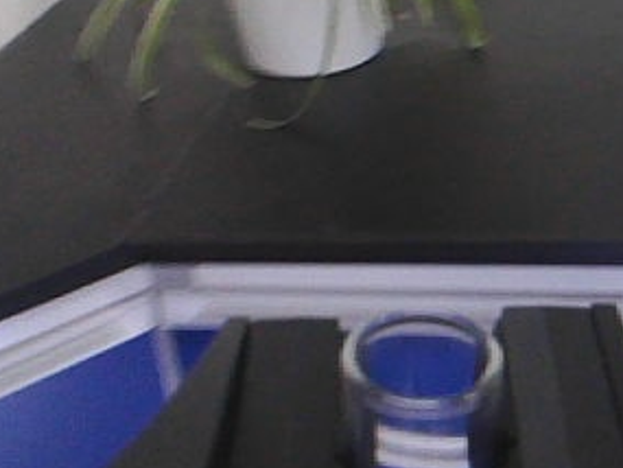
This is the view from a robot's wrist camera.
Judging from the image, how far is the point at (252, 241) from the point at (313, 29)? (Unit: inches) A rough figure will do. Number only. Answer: 11
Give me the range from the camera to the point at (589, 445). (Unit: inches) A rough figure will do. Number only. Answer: 4
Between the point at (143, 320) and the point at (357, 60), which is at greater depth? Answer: point at (357, 60)
